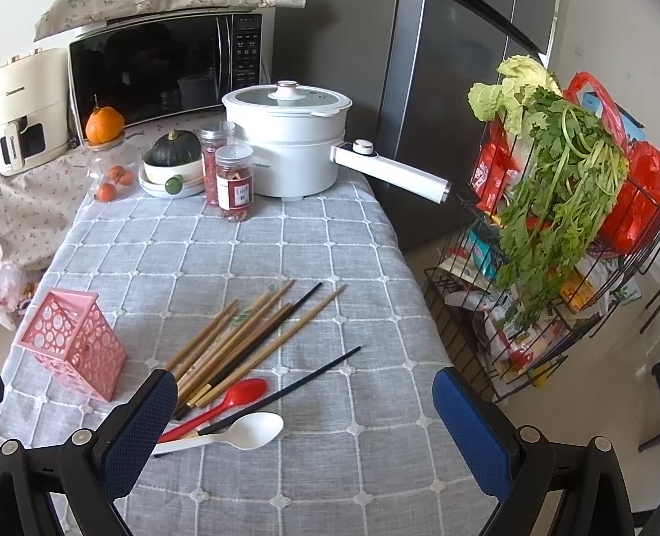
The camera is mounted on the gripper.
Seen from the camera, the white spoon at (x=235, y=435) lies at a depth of 24cm.
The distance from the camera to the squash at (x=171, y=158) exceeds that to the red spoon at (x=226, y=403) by 21cm.
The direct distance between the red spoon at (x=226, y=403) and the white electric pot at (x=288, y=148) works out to 38cm.
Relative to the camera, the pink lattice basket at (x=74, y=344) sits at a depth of 19cm.
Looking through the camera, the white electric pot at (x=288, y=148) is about 47cm away.
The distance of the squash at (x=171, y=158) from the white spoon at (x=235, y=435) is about 48cm.
